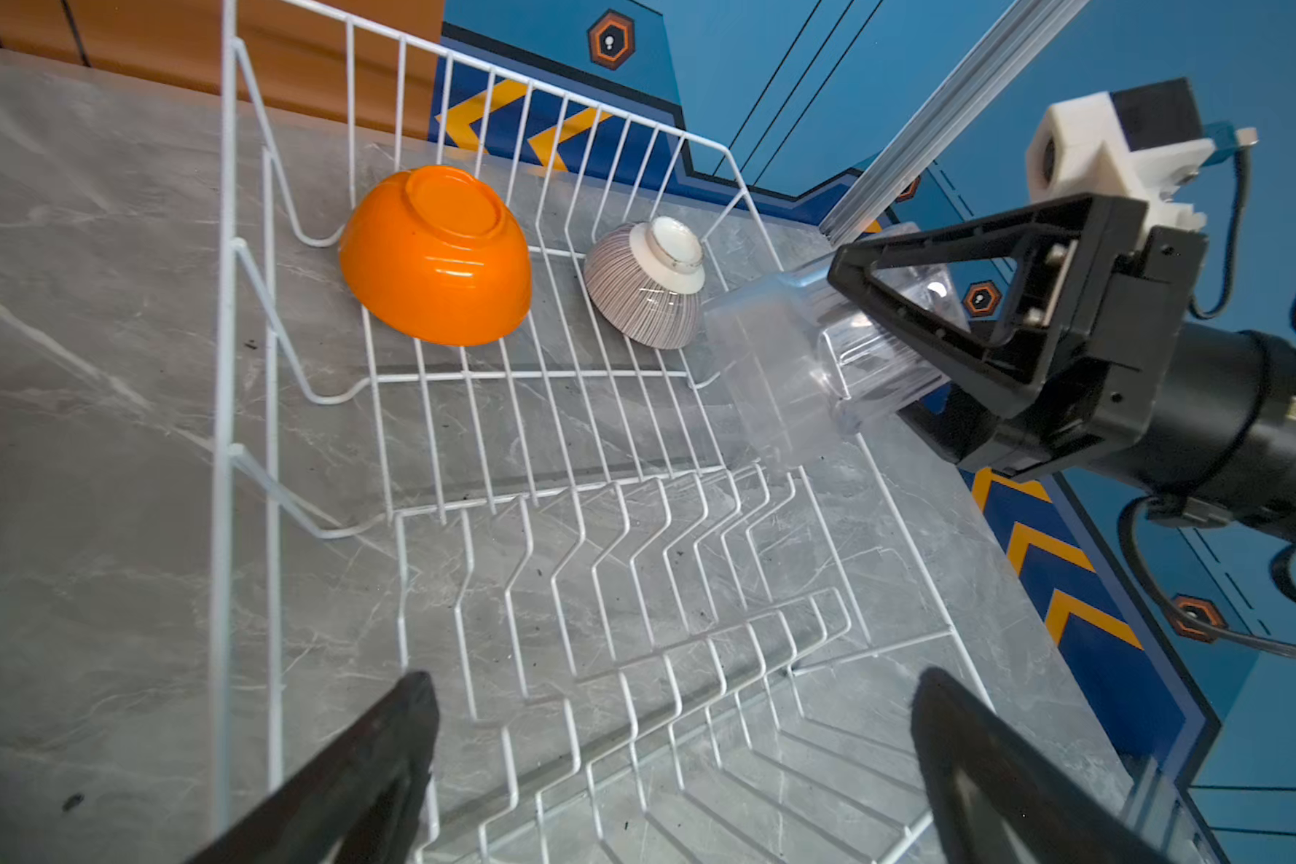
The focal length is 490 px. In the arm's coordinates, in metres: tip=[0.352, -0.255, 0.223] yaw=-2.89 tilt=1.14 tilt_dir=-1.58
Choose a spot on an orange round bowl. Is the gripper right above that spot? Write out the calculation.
Orange round bowl: at (436, 261)
Going straight down, the gripper lands at: (463, 753)
Gap right in the image: about -0.079 m
Gap up in the image: about 0.218 m
Image right, in the arm's axes = (cos(yaw), sin(yaw)) = (cos(-2.89), sin(-2.89)) = (-0.969, -0.249)
Image up, in the arm's axes = (-sin(yaw), cos(yaw)) = (0.249, -0.969)
Move = gap right * image right + gap up * image up = -0.079 * (-0.969, -0.249) + 0.218 * (0.249, -0.969) = (0.131, -0.192) m
Target = tip + move = (0.352, -0.255) + (0.131, -0.192) = (0.483, -0.447) m
Distance to move = sqrt(0.131^2 + (-0.192)^2) = 0.232 m
Lined up (within 0.02 m)? 0.232 >= 0.02, so no
